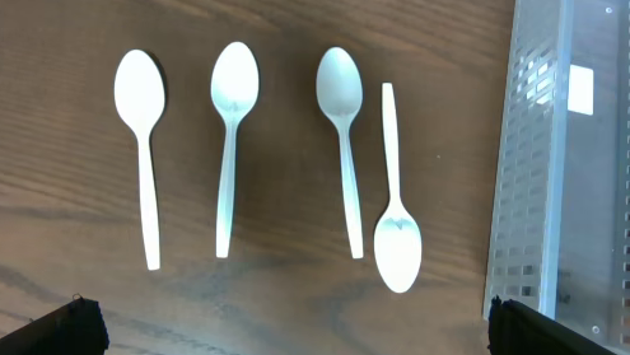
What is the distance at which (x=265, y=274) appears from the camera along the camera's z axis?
0.304 metres

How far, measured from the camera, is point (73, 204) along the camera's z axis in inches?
11.61

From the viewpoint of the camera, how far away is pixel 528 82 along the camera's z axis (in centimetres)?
32.7

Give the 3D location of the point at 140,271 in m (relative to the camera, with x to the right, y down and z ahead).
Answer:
(-0.126, 0.068, 0.292)

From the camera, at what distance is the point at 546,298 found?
24.4 centimetres

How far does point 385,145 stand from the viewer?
339 mm

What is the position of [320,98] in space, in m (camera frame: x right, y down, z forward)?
(0.004, -0.064, 0.335)

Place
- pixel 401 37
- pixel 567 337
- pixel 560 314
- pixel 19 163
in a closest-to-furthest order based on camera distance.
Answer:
pixel 567 337 < pixel 19 163 < pixel 560 314 < pixel 401 37

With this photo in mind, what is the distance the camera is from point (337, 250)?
31.5cm

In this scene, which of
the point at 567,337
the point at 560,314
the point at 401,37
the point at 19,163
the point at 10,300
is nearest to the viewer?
the point at 567,337

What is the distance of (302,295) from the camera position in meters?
0.305

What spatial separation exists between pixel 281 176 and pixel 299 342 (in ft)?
0.405

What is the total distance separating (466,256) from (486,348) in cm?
6.8

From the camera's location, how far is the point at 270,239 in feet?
1.017

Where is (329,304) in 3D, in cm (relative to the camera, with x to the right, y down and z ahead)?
(1.0, 9.4, 30.6)

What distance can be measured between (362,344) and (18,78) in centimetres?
33.3

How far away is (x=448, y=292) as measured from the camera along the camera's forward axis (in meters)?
0.321

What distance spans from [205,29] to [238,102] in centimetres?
7.4

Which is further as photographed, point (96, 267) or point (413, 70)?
point (413, 70)

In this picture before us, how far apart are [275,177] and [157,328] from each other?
138 millimetres

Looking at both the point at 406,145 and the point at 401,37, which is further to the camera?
the point at 401,37

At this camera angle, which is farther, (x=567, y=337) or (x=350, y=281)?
(x=350, y=281)

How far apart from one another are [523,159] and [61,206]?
34.1 cm
